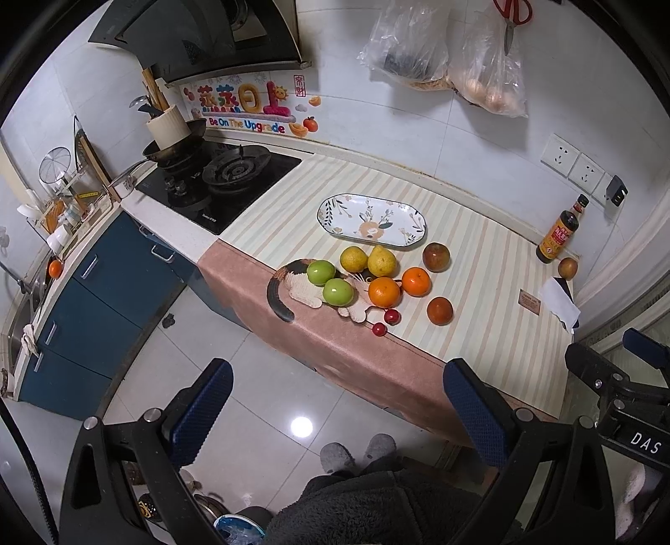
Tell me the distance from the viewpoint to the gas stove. 29.5in
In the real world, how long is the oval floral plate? 11.1in
